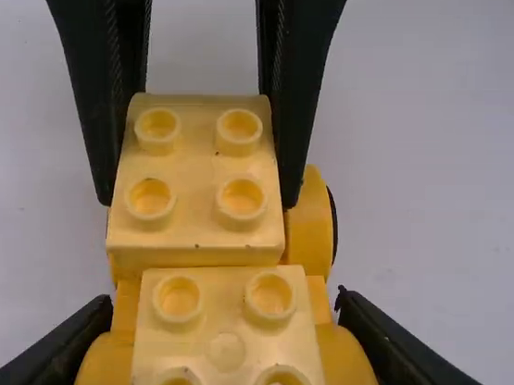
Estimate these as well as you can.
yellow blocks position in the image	(227, 350)
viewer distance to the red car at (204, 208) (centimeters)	not in view
